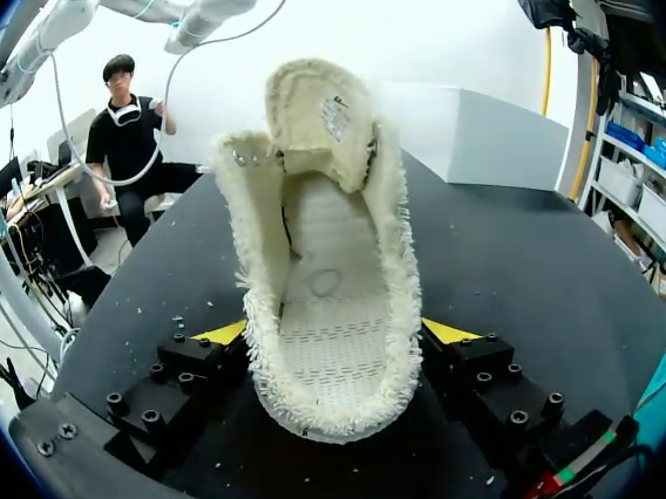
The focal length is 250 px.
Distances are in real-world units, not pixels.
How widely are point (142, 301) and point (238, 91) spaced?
146.4 centimetres

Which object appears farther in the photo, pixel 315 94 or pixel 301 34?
pixel 301 34

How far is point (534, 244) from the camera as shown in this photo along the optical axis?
202 mm

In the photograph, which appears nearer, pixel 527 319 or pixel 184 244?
pixel 527 319

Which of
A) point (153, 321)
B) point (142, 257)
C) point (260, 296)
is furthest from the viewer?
point (142, 257)

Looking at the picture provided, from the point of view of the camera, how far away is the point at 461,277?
0.558 ft

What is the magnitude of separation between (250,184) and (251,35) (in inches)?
59.36

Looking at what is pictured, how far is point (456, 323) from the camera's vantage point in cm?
13.6

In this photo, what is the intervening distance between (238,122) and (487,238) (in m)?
1.501

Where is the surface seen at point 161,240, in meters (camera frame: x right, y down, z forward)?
(-0.170, -0.007, 0.203)

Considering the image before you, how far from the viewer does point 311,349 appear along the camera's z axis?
110mm

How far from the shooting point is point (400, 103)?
443 mm

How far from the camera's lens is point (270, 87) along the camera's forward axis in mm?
135

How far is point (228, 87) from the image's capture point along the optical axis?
113.8cm

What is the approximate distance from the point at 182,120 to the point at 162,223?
1472 millimetres

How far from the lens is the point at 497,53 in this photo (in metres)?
0.966

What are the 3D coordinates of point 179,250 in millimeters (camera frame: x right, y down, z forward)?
(-136, 2, 191)

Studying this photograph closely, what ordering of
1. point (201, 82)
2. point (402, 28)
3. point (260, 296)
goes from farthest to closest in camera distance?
point (201, 82) > point (402, 28) > point (260, 296)

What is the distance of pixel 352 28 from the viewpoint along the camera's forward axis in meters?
0.988

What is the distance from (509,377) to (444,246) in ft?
0.516

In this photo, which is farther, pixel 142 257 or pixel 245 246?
pixel 142 257

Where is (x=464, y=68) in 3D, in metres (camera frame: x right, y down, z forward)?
(0.828, -1.129, 1.079)

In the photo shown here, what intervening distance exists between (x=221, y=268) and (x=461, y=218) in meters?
0.238
